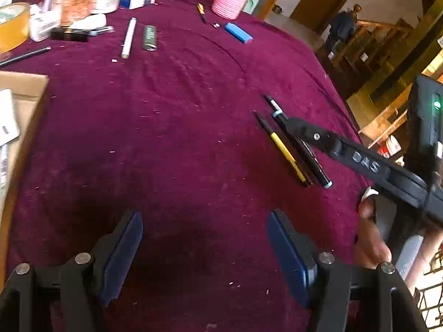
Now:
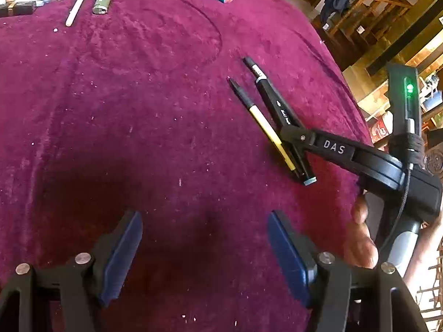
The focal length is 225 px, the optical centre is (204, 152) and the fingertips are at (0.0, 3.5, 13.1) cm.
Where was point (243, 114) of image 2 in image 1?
[266, 140]
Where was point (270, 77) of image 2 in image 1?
[285, 111]
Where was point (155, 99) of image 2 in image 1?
[203, 125]
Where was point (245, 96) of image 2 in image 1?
[267, 126]
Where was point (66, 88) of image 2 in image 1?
[134, 111]
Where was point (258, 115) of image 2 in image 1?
[277, 140]
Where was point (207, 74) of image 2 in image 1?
[238, 108]
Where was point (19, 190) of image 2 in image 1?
[99, 187]
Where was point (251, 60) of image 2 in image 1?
[270, 97]
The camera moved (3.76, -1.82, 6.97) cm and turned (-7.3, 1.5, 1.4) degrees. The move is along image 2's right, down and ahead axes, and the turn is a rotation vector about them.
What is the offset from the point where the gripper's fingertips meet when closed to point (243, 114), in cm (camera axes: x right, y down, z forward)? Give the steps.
Match in image 1: (266, 140)
Lens distortion: too large to triangulate
Estimated depth ~ 24.5 cm
Right of the camera = (x - centre x) * depth / focal length = (243 - 204) * 24.5 / 225 = 4.2 cm
Down from the camera = (y - centre y) * depth / focal length = (114 - 152) * 24.5 / 225 = -4.1 cm
Offset = (right, down, depth) - fingertips = (4.2, -4.1, 24.5) - (0.0, 3.5, 13.1) = (4.2, -7.6, 11.4) cm
Between the fingers? no
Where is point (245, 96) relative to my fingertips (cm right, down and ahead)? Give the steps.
Match in image 1: (267, 126)
Lens distortion: too large to triangulate
Estimated depth ~ 25.3 cm
Right of the camera ~ 4.8 cm
Down from the camera ~ -6.5 cm
Offset = (right, down, depth) - fingertips = (4.8, -6.5, 25.3) - (0.0, 3.5, 13.1) = (4.8, -10.0, 12.2) cm
Between the fingers? no
